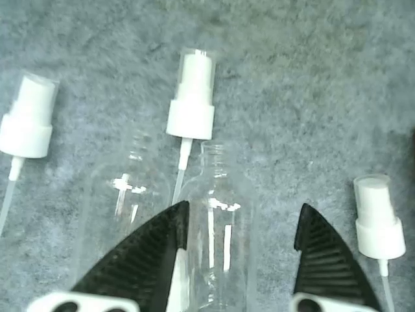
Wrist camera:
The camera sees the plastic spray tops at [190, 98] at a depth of 138 millimetres.
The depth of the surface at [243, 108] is 157 millimetres.
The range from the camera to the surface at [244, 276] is 182 millimetres.
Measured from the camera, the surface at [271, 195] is 168 millimetres away.
